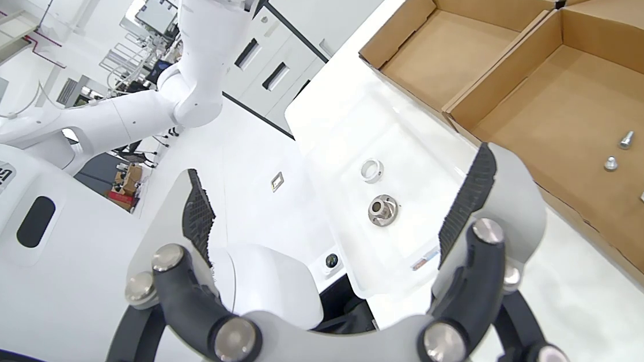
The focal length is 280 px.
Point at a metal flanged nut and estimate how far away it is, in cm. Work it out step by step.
Position in the image: (383, 207)
Edges: (375, 224), (390, 196)
Span in pixels = sqrt((390 - 375)^2 + (224 - 196)^2) = 32 px
True span ≈ 5.5 cm
Distance from the camera = focal length * true span / span in pixels = 280 * 5.5 / 32 = 48.1 cm
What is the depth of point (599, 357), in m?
0.241
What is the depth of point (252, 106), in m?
1.134
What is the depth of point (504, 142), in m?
0.398
